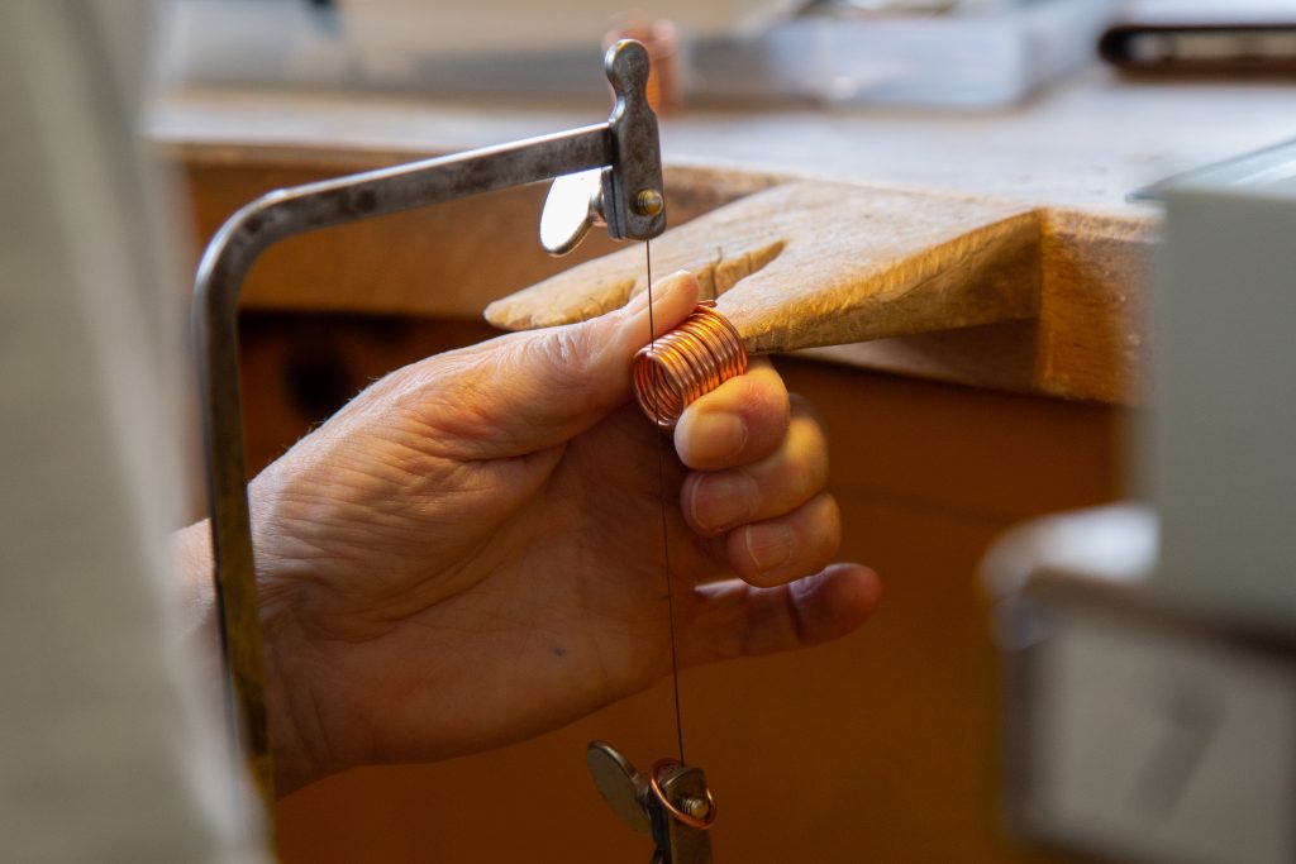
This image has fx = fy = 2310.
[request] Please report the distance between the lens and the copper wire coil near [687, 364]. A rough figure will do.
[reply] Around 412 mm
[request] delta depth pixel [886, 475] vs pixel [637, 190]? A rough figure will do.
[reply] Around 201 mm
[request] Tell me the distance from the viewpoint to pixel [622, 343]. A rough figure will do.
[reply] Around 411 mm
